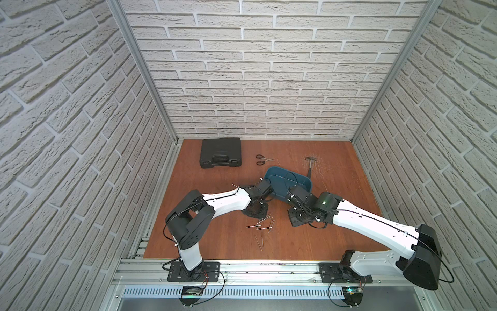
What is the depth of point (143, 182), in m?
0.926
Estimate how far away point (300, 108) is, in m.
1.089
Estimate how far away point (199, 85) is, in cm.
97.9
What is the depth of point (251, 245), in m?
0.826
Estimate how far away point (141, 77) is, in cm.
90.8
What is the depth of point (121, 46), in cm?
77.0
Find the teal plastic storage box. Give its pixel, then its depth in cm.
(282, 180), 104.1 cm
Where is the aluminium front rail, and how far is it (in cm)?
(256, 274), 76.8 cm
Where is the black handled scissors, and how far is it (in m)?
(260, 162), 1.111 m
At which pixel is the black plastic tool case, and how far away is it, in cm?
(215, 152), 110.5 cm
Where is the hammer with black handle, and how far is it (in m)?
(311, 159), 1.122 m
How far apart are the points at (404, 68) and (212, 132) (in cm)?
106.9
